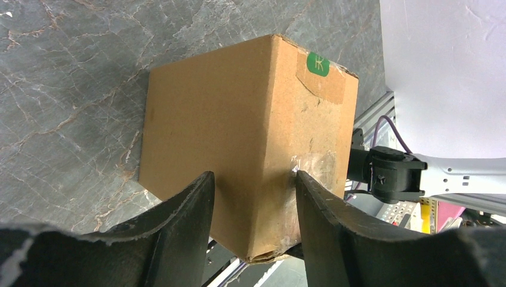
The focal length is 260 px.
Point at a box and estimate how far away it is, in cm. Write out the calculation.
Position in the image: (250, 106)
Edge pixels: (231, 251), (259, 38)
Apparent size = √((259 - 231)² + (251 - 38)²) = 215 px
Real size ≈ 11.5 cm
Depth = focal length · real size / apparent size = 260 · 11.5 / 215 = 13.9 cm
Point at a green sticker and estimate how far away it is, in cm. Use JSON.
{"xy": [318, 64], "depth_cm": 14.9}
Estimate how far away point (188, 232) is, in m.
0.09
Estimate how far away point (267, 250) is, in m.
0.14
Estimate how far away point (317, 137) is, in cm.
15.6
